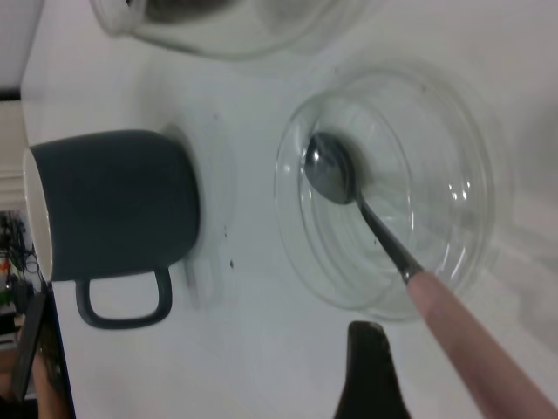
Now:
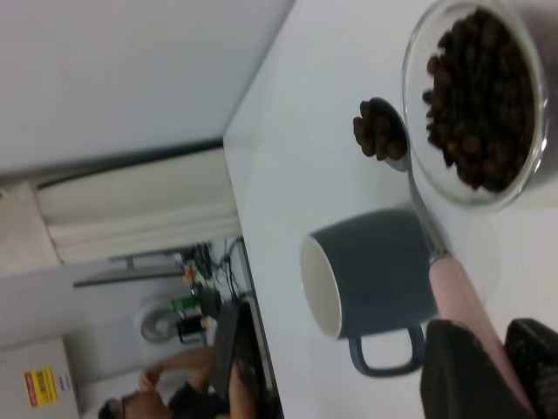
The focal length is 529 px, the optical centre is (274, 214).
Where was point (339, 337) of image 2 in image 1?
[53, 280]
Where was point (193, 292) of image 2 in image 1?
[8, 287]
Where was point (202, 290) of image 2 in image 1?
[17, 284]
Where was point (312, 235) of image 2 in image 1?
[33, 151]
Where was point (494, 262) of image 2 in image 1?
[238, 186]
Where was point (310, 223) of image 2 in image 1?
hidden
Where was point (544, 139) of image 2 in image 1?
out of view
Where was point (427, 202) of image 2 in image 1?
[183, 126]
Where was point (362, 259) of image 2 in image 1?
[88, 179]
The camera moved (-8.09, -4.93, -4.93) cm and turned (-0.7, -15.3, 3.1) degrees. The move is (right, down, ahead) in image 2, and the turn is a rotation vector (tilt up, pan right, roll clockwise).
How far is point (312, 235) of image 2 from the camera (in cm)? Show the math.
In image 1: (33, 151)
Lens distortion: small
Corrected for the turn = (33, 151) rotated by (0.7, 15.3, -3.1) degrees = (185, 158)
Parallax in x = 185 - 312 = -127 px
Pixels from centre = 185 - 274 = -89 px
Depth = (focal length * move right - pixels from centre * move ahead) / parallax = (529 * (-8.09) - (-89) * (-4.93)) / (-127) = (-4279.61 - 438.77) / (-127) = -4718.38 / (-127) = 37.2 cm
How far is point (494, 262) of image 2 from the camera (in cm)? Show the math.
In image 1: (238, 186)
Lens distortion: small
Corrected for the turn = (238, 186) rotated by (0.7, 15.3, -3.1) degrees = (379, 177)
Parallax in x = 379 - 494 = -115 px
Pixels from centre = 379 - 274 = 105 px
Depth = (focal length * move right - pixels from centre * move ahead) / parallax = (529 * (-8.09) - 105 * (-4.93)) / (-115) = (-4279.61 - (-517.65)) / (-115) = -3761.96 / (-115) = 32.7 cm
